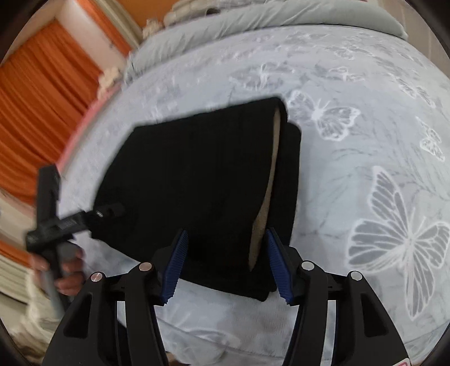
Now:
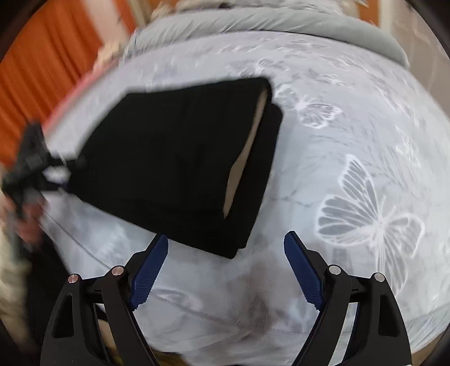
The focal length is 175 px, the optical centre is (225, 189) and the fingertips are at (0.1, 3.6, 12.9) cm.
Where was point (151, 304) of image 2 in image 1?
[192, 343]
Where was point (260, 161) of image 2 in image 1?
[284, 194]
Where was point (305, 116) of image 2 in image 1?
[324, 128]
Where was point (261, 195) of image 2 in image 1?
[289, 233]
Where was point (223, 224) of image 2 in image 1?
[251, 272]
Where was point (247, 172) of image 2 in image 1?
[272, 214]
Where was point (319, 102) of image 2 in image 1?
[335, 106]
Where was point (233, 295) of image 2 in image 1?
[268, 332]
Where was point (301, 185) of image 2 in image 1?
[329, 214]
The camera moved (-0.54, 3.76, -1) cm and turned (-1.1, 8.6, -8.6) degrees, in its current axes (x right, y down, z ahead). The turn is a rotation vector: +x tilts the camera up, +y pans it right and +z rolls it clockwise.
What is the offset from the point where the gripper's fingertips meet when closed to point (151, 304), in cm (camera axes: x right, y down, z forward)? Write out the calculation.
Same point in image 1: (192, 343)
Lens distortion: too large to triangulate
Depth: about 13.3 cm
Right of the camera: about -7.3 cm
Down from the camera: about 11.2 cm
From the fingertips = (right, down, depth) - fingertips = (-7.3, 11.2, 13.3) - (0.1, 3.6, 12.9) = (-7.4, 7.6, 0.4) cm
If I closed now, would that point be between the fingertips? no
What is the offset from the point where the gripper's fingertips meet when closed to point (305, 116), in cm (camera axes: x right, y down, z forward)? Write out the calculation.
Same point in image 1: (324, 128)
Lens distortion: too large to triangulate
Depth: about 21.3 cm
Right of the camera: about 11.3 cm
Down from the camera: about -10.2 cm
From the fingertips = (right, down, depth) - fingertips = (11.3, -10.2, 21.3) - (0.1, 3.6, 12.9) = (11.2, -13.8, 8.4) cm
If I closed now, would that point be between the fingertips? no
